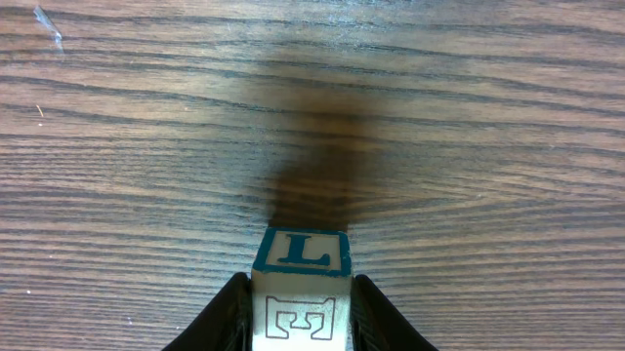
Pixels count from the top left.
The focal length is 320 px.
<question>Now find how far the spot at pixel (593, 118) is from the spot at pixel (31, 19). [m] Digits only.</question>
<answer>0.188</answer>
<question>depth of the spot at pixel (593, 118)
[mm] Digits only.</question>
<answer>106</answer>
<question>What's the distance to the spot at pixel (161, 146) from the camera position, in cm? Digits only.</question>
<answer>11.2</answer>
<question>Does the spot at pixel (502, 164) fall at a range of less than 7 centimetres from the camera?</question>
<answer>no</answer>
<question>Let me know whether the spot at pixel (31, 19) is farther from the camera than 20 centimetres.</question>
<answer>no</answer>
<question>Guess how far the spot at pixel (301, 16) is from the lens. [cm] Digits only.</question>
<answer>10.0</answer>
